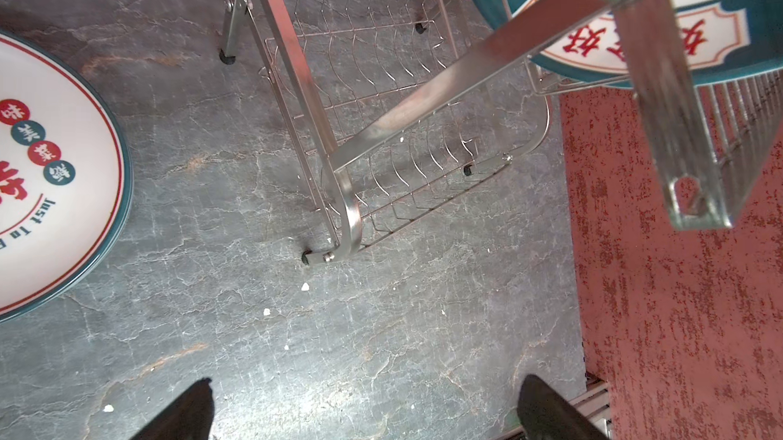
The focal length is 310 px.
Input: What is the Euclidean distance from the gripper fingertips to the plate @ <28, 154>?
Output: Around 30.4 cm
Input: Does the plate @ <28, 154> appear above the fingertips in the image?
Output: Yes
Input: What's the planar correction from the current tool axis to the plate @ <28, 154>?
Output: 25.4 cm to the left and 2.3 cm up
